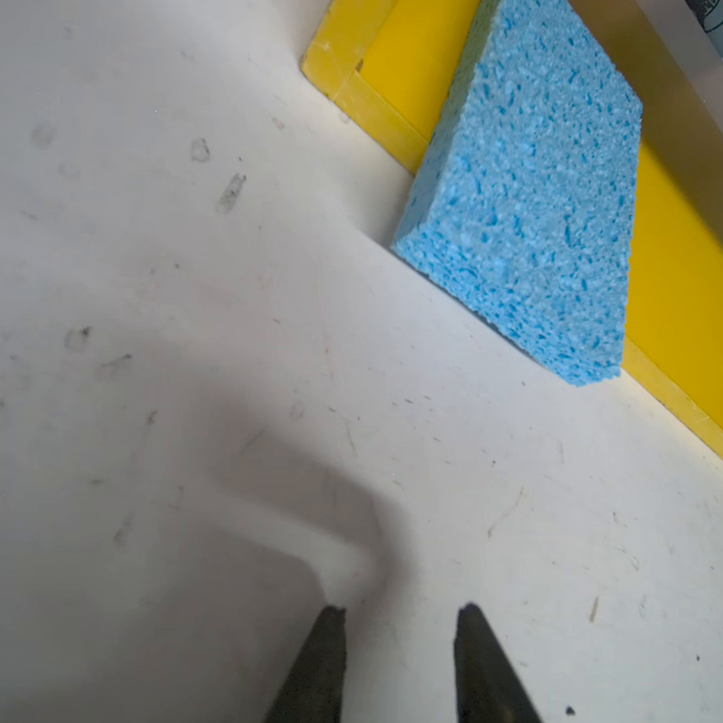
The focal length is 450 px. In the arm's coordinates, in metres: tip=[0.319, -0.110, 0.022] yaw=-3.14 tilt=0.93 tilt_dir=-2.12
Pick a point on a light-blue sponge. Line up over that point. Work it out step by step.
Light-blue sponge: pixel (530, 199)
Going straight down, the gripper lands at: (370, 613)
Gap right in the image ≈ 0.031 m
Gap up in the image ≈ 0.099 m
Image right, in the arm's axes = (cos(yaw), sin(yaw)) = (cos(-3.14), sin(-3.14)) = (-1.000, -0.002)
Image up, in the arm's axes = (-sin(yaw), cos(yaw)) = (0.002, -1.000)
Move = gap right × image right + gap up × image up = 0.031 × (-1.000, -0.002) + 0.099 × (0.002, -1.000) = (-0.031, -0.099) m
Goal = tip + move = (0.319, -0.110) + (-0.031, -0.099) = (0.288, -0.209) m
Distance to move = √((-0.031)² + (-0.099)²) = 0.104 m
Lined up to begin with (within 0.02 m)? 0.104 ≥ 0.02, so no
